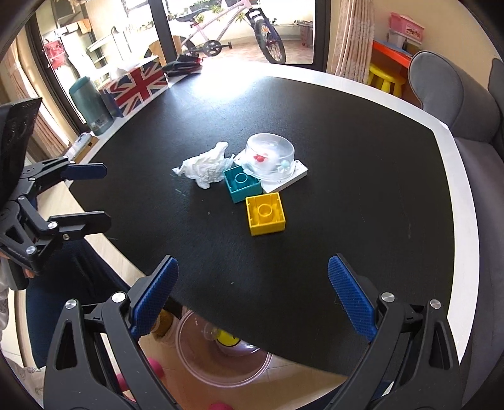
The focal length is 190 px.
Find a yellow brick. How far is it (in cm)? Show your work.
Pixel: (265, 213)
Edges: (262, 194), (268, 233)
Apparent span = sqrt((268 - 262)^2 + (233 - 194)^2) = 39 px
Physical span: about 3.6 cm
Distance from the camera = focal length * physical span / apparent span = 190 * 3.6 / 39 = 17.5 cm
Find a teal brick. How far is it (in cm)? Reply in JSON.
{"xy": [242, 184], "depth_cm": 19.4}
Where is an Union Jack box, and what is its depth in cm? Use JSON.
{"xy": [139, 84], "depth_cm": 35.3}
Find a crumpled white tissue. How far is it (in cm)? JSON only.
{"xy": [208, 166], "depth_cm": 20.0}
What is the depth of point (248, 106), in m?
0.31
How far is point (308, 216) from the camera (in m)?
0.19
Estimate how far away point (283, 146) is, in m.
0.19
